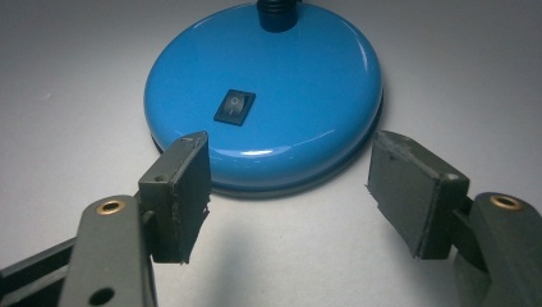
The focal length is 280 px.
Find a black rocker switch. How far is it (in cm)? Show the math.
Position in the image: (235, 105)
Edges: (222, 101), (247, 113)
Size in pixels = √((247 − 222)² + (113 − 101)²) = 28 px
True size ≈ 1.5 cm
Distance from the camera = focal length × true size / size in pixels = 280 × 1.5 / 28 = 15.0 cm
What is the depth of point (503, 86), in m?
0.167
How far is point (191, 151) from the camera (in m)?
0.084
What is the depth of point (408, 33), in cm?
20.0
